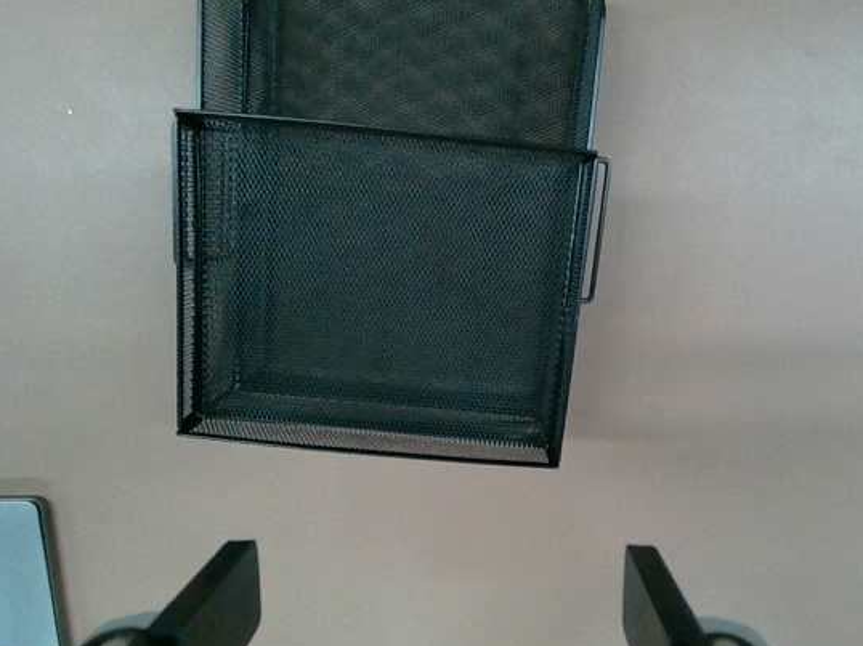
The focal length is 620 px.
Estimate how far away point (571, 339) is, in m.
0.397
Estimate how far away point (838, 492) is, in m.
0.565
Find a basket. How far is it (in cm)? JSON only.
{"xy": [390, 164], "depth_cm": 38.6}
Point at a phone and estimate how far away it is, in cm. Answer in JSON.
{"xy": [15, 592], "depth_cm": 56.9}
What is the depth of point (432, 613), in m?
0.586
